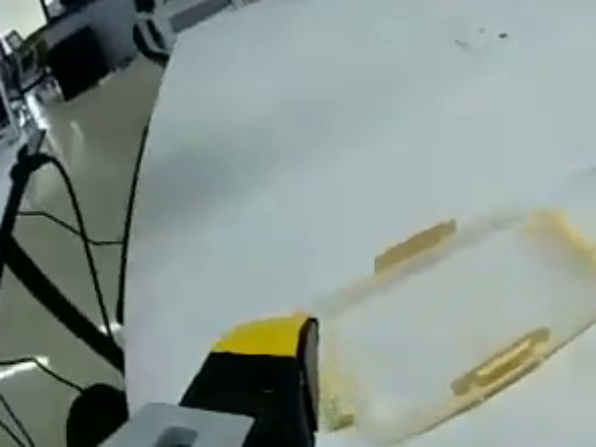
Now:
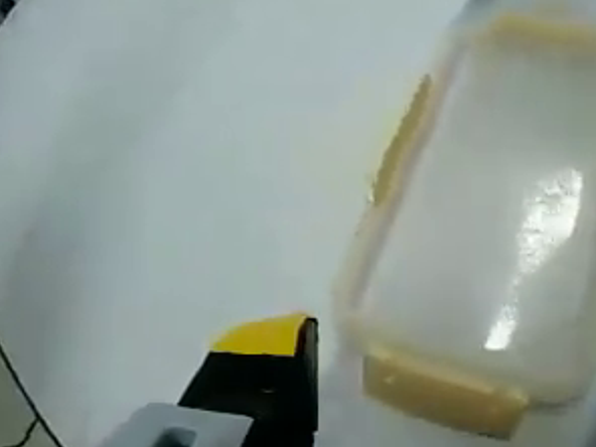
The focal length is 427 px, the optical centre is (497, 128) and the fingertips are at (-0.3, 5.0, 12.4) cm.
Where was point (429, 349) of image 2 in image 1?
[363, 390]
